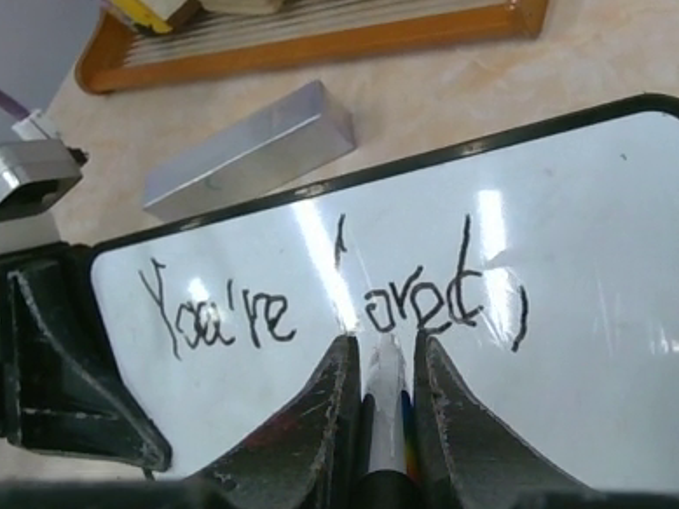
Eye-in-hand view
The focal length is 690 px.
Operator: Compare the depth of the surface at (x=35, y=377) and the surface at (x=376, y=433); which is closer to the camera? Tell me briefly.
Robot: The surface at (x=376, y=433) is nearer.
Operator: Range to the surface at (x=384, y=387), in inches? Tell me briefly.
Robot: Around 4.9 inches.
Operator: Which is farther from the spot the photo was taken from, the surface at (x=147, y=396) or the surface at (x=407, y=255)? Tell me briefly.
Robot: The surface at (x=147, y=396) is further.
